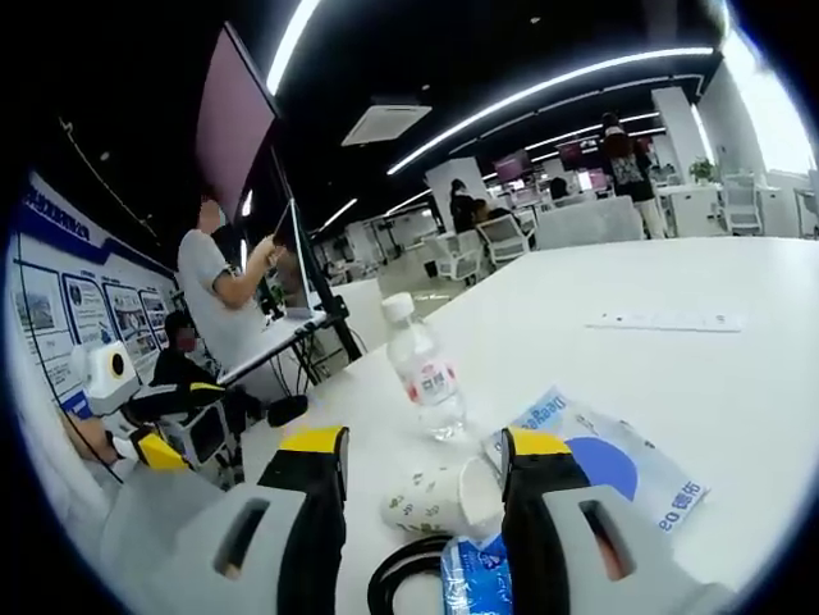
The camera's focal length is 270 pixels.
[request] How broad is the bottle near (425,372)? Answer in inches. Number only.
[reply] 1.9
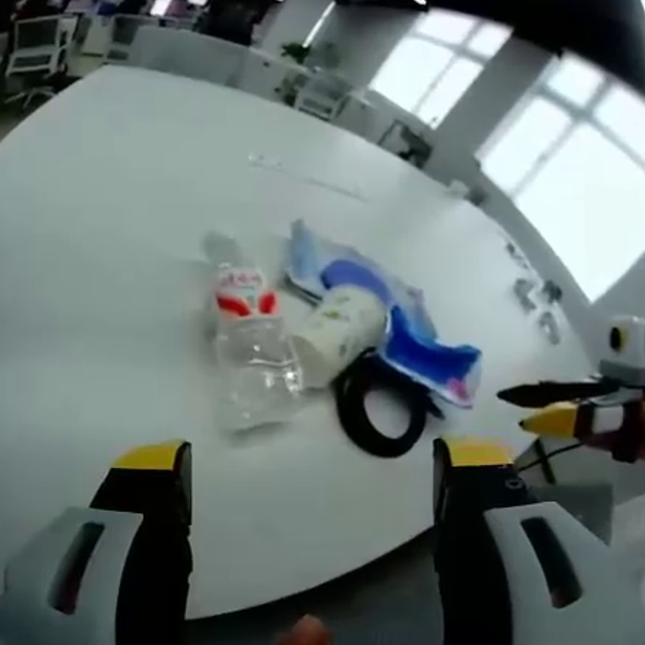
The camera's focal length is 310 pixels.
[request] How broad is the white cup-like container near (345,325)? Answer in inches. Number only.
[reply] 2.1
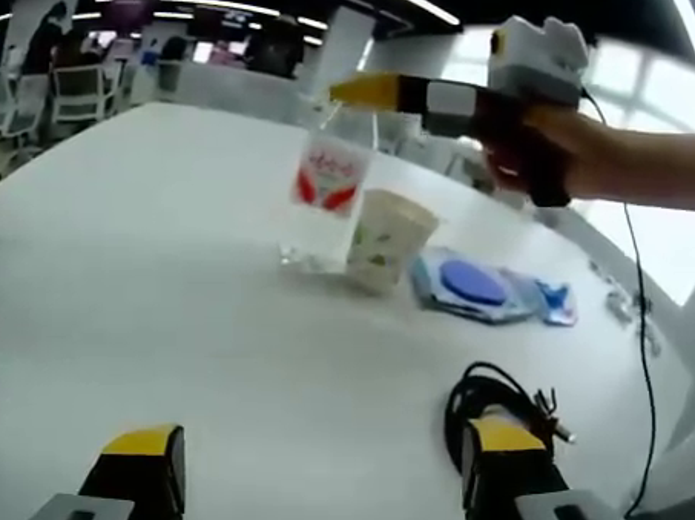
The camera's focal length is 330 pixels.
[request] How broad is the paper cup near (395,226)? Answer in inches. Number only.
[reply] 2.1
